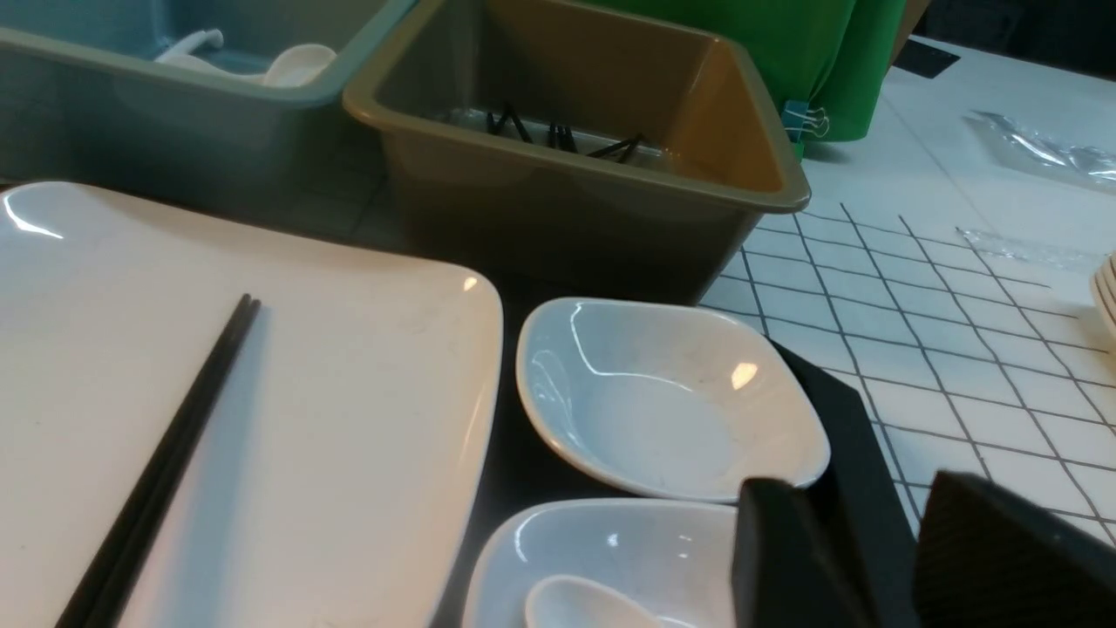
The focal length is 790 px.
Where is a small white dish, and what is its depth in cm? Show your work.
Position in the image: (668, 406)
Edges: (518, 388), (816, 415)
Apparent size = √((816 − 518)² + (415 − 388)²) = 299 px
Real size ≈ 13.1 cm
Distance from the camera = focal length × real size / apparent size = 790 × 13.1 / 299 = 34.6 cm
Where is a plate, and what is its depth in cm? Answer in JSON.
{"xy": [308, 539], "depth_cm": 27.2}
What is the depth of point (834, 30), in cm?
61.4
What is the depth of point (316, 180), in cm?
47.1
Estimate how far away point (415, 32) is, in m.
0.471
